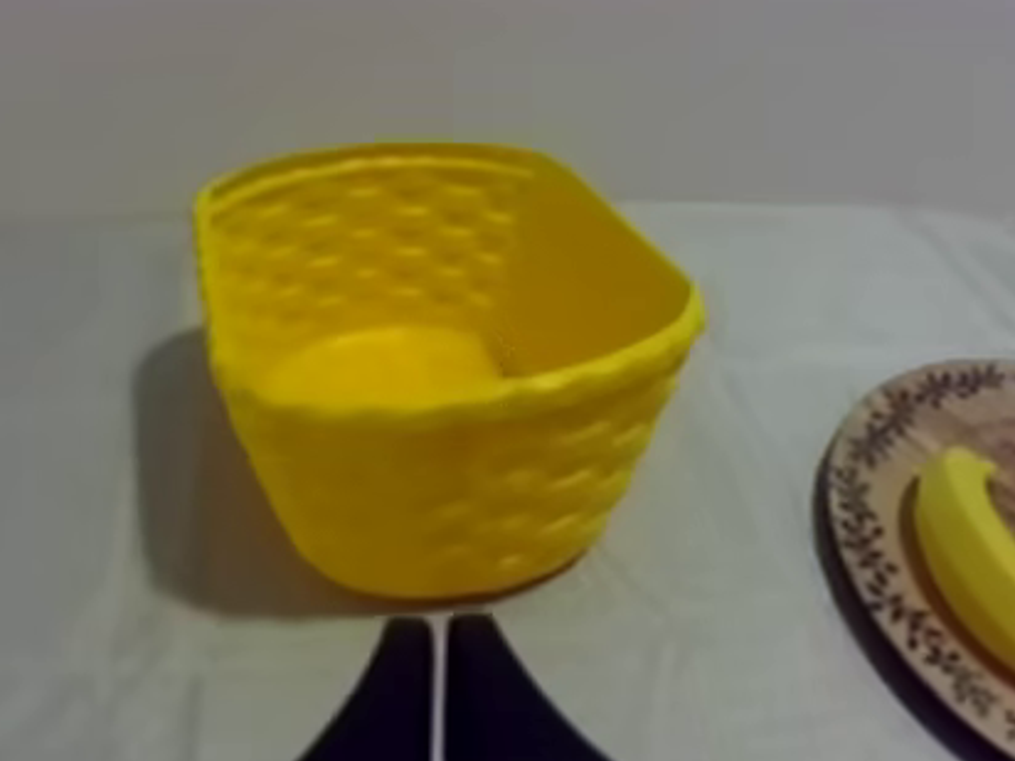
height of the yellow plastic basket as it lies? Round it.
11 cm
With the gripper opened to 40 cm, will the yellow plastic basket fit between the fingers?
Yes
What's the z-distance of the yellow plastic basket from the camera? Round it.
34 cm
